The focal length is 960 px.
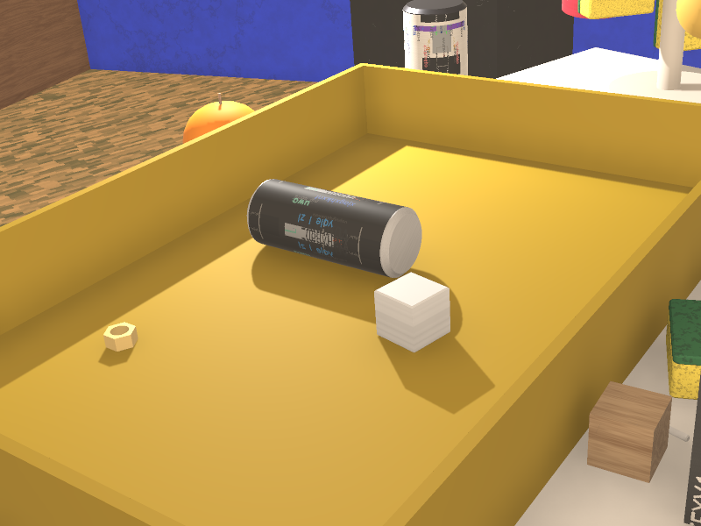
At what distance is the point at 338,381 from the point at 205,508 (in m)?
0.13

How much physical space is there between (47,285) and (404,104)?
41.6cm

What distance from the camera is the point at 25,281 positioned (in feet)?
2.25

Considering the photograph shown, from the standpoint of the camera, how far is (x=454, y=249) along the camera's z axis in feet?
2.45

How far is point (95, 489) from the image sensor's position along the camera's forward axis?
0.41m

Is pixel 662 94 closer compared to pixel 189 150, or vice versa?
pixel 189 150

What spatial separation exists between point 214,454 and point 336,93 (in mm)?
493

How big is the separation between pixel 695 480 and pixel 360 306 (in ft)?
0.92

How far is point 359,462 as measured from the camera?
0.52 m

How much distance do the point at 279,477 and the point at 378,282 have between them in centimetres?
22.3

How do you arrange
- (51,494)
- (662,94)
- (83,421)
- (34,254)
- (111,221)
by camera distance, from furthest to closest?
(662,94) > (111,221) > (34,254) > (83,421) > (51,494)

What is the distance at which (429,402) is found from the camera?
568 millimetres

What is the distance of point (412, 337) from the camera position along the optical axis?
612mm

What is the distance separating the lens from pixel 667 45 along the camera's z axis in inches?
39.52

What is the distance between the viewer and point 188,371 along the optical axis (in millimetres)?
617

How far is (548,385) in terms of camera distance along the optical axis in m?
0.47

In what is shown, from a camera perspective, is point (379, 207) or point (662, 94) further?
point (662, 94)

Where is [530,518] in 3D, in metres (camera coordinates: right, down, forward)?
(0.090, 0.128, 0.479)

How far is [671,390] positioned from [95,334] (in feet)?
1.25

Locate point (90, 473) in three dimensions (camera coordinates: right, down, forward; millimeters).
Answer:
(-144, 117, 531)

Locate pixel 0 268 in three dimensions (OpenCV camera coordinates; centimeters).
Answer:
(-24.3, 0.4, 66.4)

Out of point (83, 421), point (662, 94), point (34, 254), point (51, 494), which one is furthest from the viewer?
point (662, 94)
